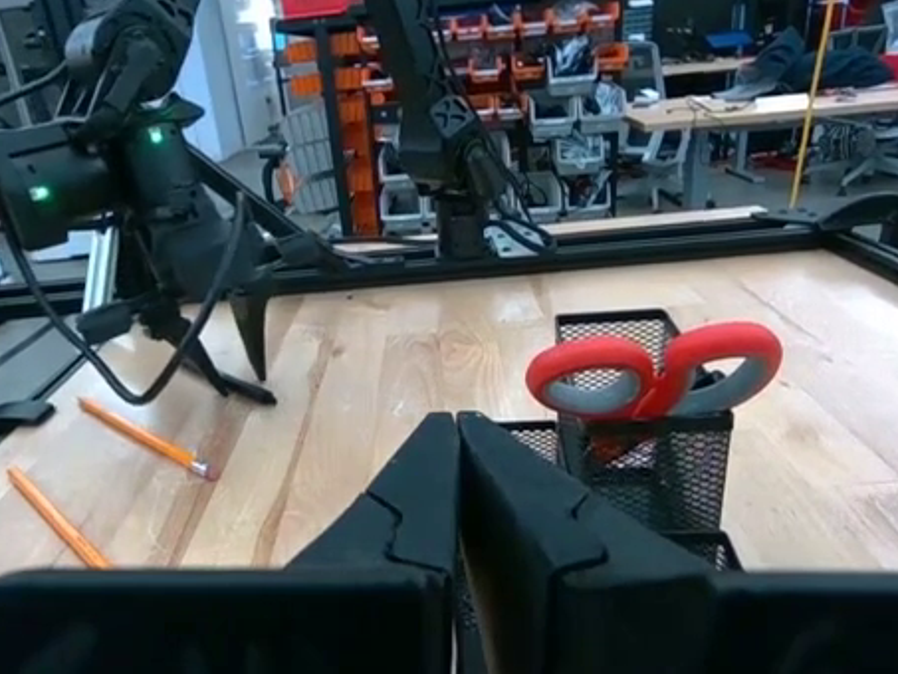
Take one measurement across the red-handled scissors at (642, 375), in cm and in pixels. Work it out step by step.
Actual span ≈ 7.1 cm
Edges: (530, 389), (780, 360)
Apparent span = sqrt((780 - 530)^2 + (389 - 360)^2) = 252 px
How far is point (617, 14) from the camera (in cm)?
203.4
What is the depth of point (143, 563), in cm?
33.4
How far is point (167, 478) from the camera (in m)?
0.404
